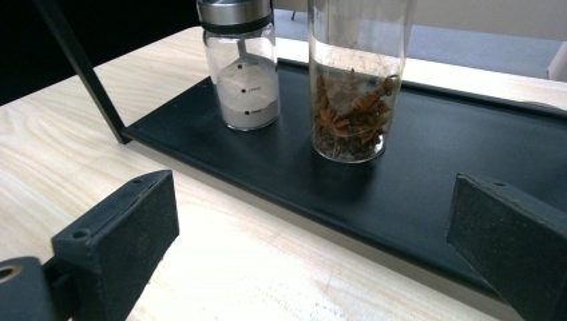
The point at (479, 248) and the short shaker jar at (242, 63) sit about 19.5 centimeters from each other.
The real-world distance between the point at (516, 26) and the point at (399, 118) is approximately 135.4 centimeters.
The depth of the short shaker jar at (242, 63) is 22.4 centimeters.
Of the two, the point at (199, 302) and the point at (411, 154), the one nearest the camera is the point at (199, 302).
